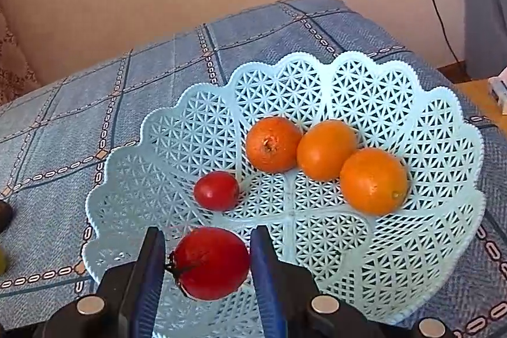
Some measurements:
(1) In image coordinates where y increases downward, which object has the smaller y value: the red tomato located at 217,188 or the red fruit located at 211,259?
Solution: the red tomato
(2) Would a person facing the camera need to reach to their left to get the pale blue lattice basket located at 385,264?
Solution: yes
(3) Would the centre of the photo get closer to the pale blue lattice basket located at 385,264 if the pale blue lattice basket located at 385,264 were nudged slightly leftward?
Solution: yes
